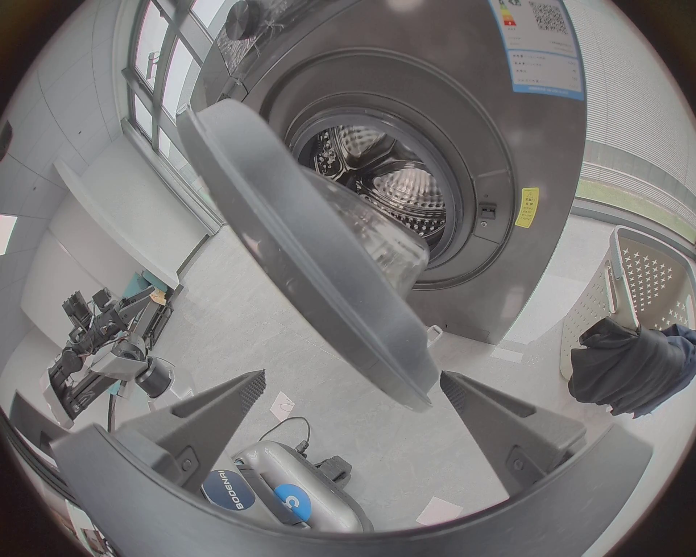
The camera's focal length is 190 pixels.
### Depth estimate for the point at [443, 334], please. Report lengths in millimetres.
Roughly 557 mm.

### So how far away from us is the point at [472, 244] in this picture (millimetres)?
Roughly 248 mm.

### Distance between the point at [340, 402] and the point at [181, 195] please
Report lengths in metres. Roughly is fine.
Roughly 3.90 m.

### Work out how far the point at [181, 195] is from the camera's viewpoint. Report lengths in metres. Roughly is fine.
Roughly 2.44 m.

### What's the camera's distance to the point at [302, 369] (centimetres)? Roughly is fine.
Roughly 70 cm.

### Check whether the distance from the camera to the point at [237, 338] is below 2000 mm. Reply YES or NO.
YES.

